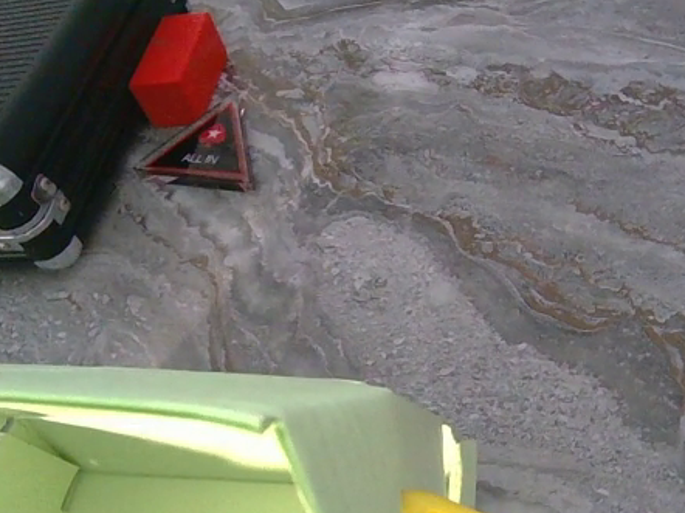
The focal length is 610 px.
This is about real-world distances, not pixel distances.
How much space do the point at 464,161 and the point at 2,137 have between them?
19.7 centimetres

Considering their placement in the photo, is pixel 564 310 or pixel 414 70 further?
pixel 414 70

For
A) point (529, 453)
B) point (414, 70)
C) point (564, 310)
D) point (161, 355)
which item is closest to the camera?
point (529, 453)

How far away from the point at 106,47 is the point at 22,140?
0.247 feet

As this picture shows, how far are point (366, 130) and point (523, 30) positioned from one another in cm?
10.6

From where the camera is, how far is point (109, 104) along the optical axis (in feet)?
1.034

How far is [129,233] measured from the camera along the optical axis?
0.306 meters

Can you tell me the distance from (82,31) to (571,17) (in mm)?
249

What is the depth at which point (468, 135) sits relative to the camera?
0.291 meters

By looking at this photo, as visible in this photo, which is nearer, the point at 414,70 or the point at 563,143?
the point at 563,143

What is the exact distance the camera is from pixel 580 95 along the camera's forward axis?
0.951 ft

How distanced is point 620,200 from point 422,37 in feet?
0.511

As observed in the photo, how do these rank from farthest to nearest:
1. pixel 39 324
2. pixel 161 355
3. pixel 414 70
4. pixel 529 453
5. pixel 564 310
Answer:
pixel 414 70 → pixel 39 324 → pixel 161 355 → pixel 564 310 → pixel 529 453

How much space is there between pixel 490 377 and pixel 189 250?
0.152 meters

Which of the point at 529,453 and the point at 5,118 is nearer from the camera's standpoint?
the point at 529,453

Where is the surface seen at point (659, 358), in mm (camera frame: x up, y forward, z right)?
(-36, 204, 112)

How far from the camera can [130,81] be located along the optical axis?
32.9 centimetres

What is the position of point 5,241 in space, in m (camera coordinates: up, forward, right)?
(0.006, 0.270, -0.144)

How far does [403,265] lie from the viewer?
255 mm

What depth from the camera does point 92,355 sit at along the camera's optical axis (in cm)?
26.6

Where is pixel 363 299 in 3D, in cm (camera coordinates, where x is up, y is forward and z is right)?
(-1.8, 25.0, 0.9)

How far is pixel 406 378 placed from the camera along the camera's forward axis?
223 millimetres

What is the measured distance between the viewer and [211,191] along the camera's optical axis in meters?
0.310
